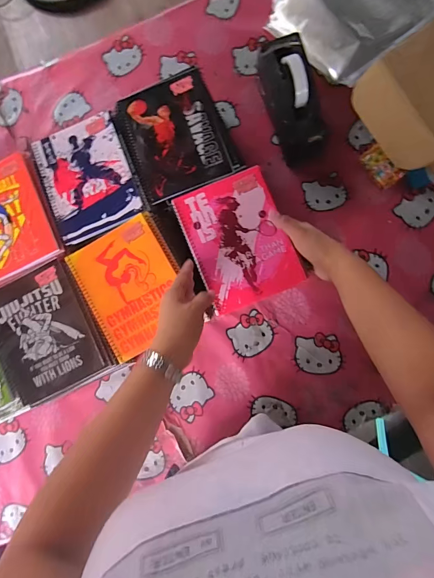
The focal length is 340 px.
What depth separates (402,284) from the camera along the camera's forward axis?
0.629 meters

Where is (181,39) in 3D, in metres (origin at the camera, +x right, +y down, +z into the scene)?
(-0.076, -0.524, 0.700)

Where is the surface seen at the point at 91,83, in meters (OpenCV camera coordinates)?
(-0.270, -0.443, 0.713)

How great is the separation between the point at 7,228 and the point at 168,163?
0.984 feet

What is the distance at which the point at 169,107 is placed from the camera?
57.0 cm

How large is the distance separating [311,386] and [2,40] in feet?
4.618

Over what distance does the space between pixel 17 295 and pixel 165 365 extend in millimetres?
332

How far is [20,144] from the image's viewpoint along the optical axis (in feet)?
2.314

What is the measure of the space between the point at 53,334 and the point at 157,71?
0.572 metres

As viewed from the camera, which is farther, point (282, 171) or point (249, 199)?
point (282, 171)

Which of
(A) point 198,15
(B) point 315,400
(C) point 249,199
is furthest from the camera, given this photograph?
(A) point 198,15

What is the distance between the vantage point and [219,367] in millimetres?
637

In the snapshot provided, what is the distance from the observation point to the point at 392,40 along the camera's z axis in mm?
589

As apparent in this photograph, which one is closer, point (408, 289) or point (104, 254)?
point (104, 254)

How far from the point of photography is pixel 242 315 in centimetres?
64.5

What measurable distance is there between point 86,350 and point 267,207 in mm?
369

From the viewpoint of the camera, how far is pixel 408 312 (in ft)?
1.336

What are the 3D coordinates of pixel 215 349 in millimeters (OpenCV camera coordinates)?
(-3, 113, 641)

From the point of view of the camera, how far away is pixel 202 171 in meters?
0.562

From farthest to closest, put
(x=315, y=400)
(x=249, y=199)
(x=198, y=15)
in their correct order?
1. (x=198, y=15)
2. (x=315, y=400)
3. (x=249, y=199)

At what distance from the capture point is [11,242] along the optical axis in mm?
570

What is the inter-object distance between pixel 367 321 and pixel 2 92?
33.42 inches
